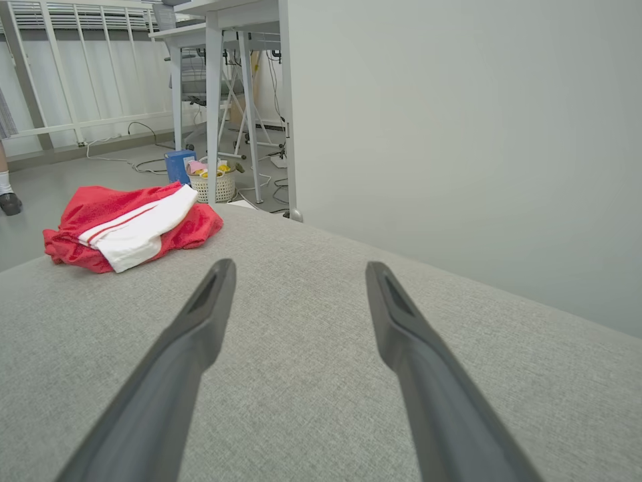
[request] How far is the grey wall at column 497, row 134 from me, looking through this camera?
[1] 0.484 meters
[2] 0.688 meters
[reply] 1
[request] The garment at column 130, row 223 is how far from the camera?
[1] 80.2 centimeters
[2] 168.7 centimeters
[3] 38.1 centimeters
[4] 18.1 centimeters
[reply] 3
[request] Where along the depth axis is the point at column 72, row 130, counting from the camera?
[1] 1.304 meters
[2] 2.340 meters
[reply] 2
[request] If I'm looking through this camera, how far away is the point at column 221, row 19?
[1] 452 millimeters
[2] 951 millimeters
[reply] 2
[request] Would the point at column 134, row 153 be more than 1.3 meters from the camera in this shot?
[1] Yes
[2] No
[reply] 1
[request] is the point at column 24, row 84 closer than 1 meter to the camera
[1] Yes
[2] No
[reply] 2
